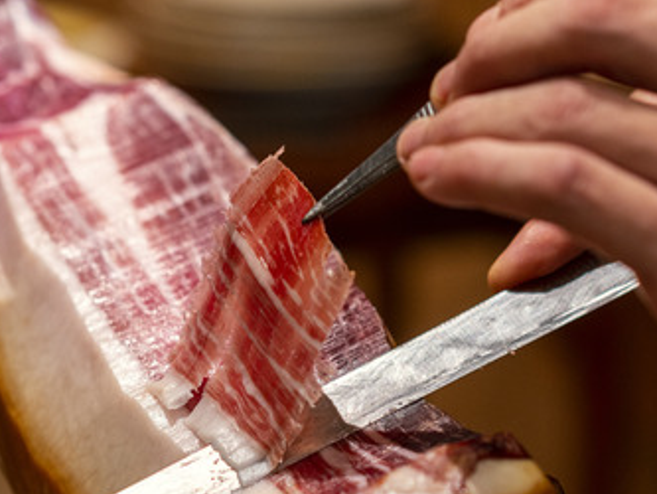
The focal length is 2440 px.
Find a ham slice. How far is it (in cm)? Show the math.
Position in the image: (259, 323)
Edge pixels: (227, 461), (287, 168)
Span in pixels = √((287 − 227)² + (461 − 168)²) = 299 px
Physical span ≈ 6.9 cm
Distance from the camera = focal length × physical span ÷ span in pixels = 2440 × 6.9 ÷ 299 = 56.3 cm
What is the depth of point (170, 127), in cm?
70.0
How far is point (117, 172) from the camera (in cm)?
70.1
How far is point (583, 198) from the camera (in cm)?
52.0
